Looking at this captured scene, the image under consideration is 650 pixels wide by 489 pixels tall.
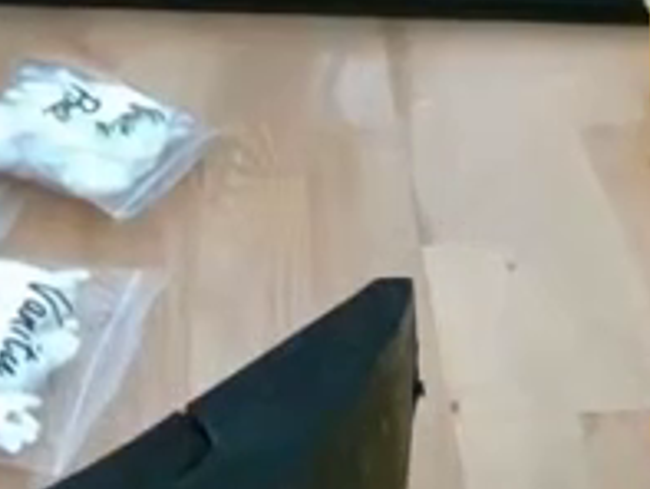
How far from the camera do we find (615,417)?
0.395m

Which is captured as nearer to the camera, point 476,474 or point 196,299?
point 476,474

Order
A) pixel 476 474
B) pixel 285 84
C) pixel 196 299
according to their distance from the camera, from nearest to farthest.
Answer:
1. pixel 476 474
2. pixel 196 299
3. pixel 285 84

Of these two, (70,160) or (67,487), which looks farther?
(70,160)

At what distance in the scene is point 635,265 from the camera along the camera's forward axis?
46.2 cm

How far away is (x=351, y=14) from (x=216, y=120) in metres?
0.136

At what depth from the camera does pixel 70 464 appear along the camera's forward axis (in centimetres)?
38.1

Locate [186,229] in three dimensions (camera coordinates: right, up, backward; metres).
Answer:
(-0.057, 0.007, -0.477)

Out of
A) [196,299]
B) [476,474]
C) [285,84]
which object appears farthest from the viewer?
[285,84]

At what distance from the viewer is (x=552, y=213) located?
1.607ft

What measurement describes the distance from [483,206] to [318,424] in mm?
425

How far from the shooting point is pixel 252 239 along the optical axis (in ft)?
1.546

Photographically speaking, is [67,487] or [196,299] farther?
[196,299]

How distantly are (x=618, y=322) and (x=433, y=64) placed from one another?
0.702ft

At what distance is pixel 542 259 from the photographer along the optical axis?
465 mm

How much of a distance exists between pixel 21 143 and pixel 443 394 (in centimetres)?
20.7

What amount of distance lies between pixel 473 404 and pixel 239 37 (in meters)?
0.288

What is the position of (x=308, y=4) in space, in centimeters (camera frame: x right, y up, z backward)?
(-0.9, 14.0, -62.5)

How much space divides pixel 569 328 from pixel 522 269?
38 mm

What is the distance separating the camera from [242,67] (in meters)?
0.581

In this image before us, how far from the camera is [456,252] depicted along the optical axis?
468 millimetres

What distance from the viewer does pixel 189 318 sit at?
43.4 cm

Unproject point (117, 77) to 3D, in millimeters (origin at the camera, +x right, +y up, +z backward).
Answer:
(-104, 87, -569)
